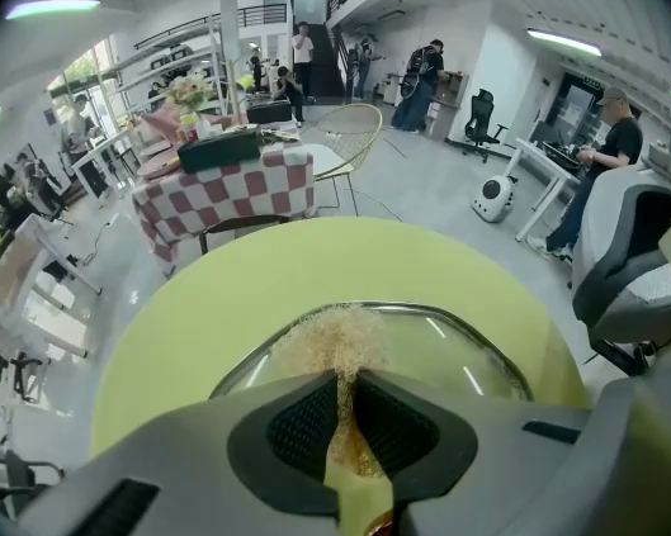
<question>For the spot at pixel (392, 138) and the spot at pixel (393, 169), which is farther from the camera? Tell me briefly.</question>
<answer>That's the spot at pixel (392, 138).</answer>
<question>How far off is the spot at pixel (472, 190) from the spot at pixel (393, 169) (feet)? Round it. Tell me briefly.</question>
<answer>~3 ft</answer>
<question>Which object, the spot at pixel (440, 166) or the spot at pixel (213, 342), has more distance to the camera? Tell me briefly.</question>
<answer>It's the spot at pixel (440, 166).</answer>
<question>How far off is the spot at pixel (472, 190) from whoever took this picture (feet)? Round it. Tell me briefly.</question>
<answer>6 ft or so.</answer>
